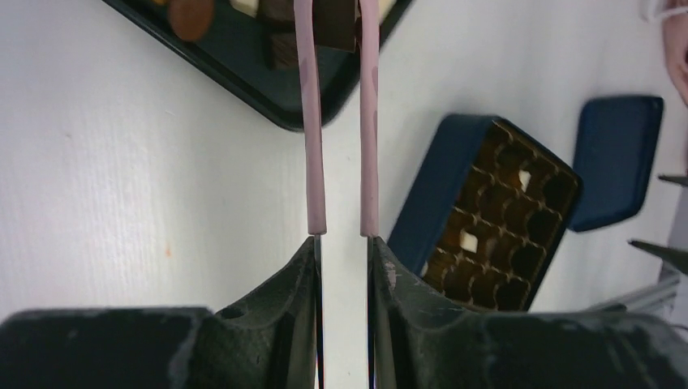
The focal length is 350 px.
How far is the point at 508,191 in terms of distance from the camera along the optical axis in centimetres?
36.2

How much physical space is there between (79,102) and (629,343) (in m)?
0.288

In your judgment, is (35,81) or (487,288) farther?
(487,288)

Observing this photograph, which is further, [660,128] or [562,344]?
[660,128]

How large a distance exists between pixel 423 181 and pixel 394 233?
0.060 metres

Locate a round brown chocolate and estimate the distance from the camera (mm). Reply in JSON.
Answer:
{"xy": [191, 16], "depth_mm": 226}

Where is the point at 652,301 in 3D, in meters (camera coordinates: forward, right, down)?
(0.673, 0.588, 0.206)

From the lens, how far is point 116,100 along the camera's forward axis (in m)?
0.233

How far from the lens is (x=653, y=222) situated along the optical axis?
23.73 inches

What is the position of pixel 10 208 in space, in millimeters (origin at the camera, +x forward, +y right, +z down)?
(222, -217, 8)

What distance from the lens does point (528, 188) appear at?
382 mm

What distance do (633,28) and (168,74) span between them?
0.555 m

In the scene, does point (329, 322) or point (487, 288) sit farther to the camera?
point (487, 288)

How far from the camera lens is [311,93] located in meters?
0.115

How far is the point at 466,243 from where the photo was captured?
36.0 cm

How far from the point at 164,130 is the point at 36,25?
0.087 metres

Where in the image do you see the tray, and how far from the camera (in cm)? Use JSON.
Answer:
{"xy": [243, 73], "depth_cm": 26.3}

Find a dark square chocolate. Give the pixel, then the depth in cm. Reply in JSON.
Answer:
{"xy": [334, 28], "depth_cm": 12.7}

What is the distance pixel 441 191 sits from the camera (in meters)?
0.317

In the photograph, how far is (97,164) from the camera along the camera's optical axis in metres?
0.237
